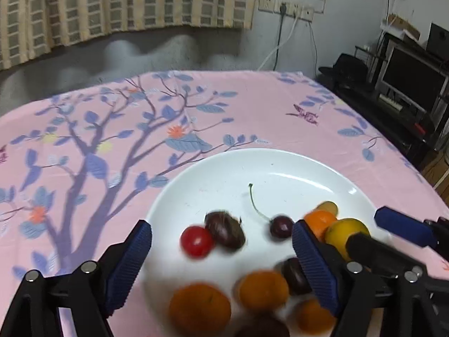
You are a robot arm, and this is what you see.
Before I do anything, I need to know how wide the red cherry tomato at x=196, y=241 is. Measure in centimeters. Maybe 2.8 cm.
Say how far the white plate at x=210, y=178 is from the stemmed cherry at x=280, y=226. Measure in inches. It's about 3.7 in.
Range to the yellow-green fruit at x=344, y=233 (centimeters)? Looks like 15.1 cm.
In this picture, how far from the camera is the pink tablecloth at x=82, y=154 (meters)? 0.267 m from the camera.
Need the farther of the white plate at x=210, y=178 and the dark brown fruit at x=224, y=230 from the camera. It's the white plate.
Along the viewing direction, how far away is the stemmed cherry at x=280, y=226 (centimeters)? 19.3 cm from the camera.
